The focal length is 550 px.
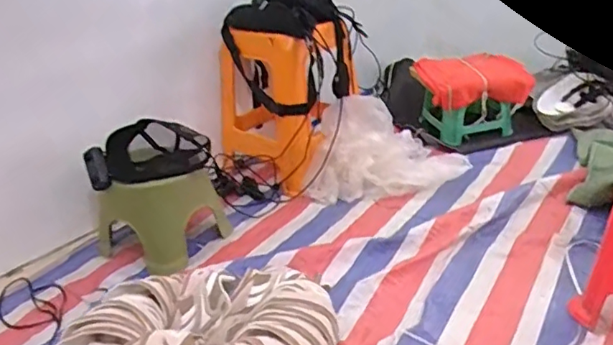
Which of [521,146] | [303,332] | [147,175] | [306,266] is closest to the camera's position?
[303,332]

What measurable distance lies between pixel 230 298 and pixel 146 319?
0.543ft

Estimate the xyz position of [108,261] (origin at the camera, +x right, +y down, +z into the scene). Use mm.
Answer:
(-594, 265, 1644)

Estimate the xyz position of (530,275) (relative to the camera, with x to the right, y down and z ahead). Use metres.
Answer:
(0.520, 0.239, 1.272)

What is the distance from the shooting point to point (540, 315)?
3.790 feet

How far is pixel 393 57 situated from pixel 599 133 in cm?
100.7

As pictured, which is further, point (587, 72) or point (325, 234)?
point (587, 72)

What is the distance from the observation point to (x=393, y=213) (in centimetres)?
162.0

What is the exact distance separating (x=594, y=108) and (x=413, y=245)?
3.259ft

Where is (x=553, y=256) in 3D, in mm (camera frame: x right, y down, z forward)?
(595, 202, 1324)

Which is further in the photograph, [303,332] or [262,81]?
[262,81]

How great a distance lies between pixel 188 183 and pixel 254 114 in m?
0.553

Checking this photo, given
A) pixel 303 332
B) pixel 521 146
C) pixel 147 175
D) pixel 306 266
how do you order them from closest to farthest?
pixel 303 332
pixel 306 266
pixel 147 175
pixel 521 146

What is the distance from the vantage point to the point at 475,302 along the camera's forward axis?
122.2cm

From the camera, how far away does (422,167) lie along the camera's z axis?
170.9 centimetres

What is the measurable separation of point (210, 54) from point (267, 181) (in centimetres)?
55.6

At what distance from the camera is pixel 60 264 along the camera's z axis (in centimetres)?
173.7

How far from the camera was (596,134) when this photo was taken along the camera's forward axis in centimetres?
189.0

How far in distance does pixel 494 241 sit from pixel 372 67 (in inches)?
30.64

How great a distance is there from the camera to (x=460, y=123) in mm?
1946

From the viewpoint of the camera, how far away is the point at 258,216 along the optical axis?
1738mm

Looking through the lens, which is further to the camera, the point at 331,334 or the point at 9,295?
the point at 9,295

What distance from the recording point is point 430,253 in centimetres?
137.9
